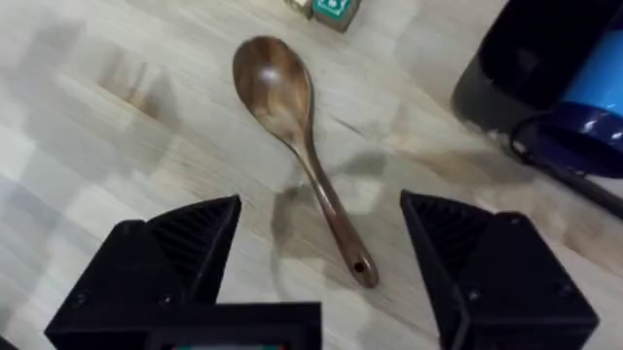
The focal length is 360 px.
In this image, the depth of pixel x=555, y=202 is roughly 31.6 cm.
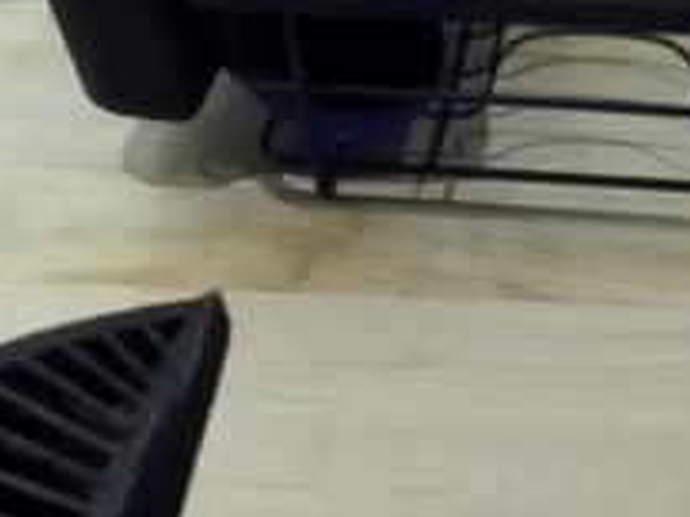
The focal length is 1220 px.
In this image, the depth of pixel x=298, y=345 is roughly 39.6 cm.
